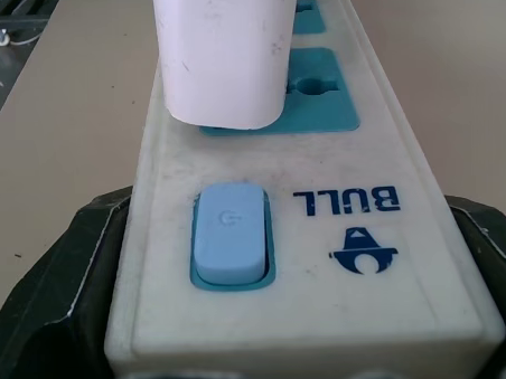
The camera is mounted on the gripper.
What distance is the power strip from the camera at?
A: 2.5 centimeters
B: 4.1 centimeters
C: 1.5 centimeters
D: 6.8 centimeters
D
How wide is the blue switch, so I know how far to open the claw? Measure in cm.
1.1 centimeters
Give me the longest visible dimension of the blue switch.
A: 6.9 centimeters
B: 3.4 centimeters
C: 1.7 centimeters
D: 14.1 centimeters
C
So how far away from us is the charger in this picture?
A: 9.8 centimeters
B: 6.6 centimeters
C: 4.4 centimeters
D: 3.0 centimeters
B
